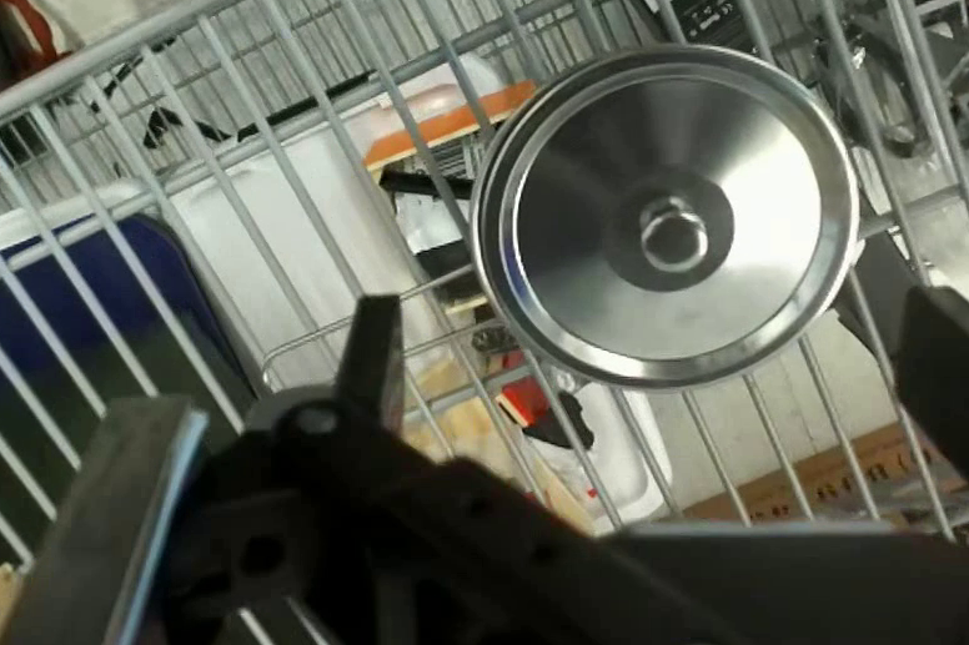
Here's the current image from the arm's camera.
Q: I want to know how far the lid seen at (x=666, y=192) is from the camera.
a. 94.9 cm
b. 25.5 cm
c. 49.2 cm
d. 13.2 cm
A: b. 25.5 cm
Q: width of the lid seen at (x=666, y=192)?
a. 10.4 cm
b. 4.9 cm
A: a. 10.4 cm
